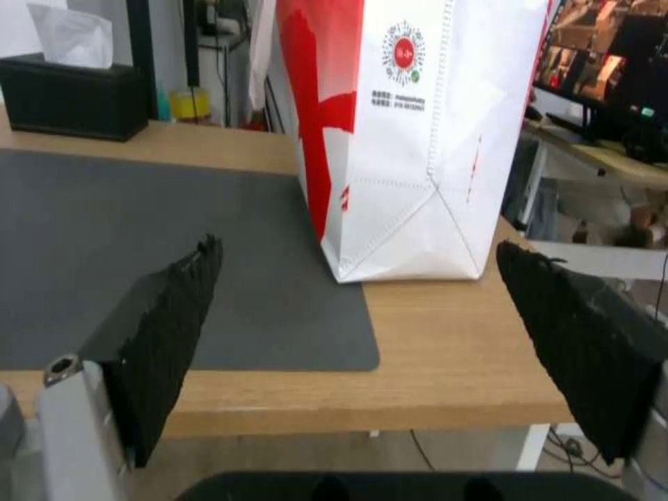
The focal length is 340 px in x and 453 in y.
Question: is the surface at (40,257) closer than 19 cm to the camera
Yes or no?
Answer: No

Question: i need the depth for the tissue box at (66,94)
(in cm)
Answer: 62.0 cm

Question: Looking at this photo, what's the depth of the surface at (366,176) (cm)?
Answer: 37.4 cm

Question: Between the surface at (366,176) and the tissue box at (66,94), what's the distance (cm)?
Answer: 61.6 cm

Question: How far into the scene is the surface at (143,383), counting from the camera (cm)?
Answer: 7.9 cm

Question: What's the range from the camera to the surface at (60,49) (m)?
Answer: 0.638 m

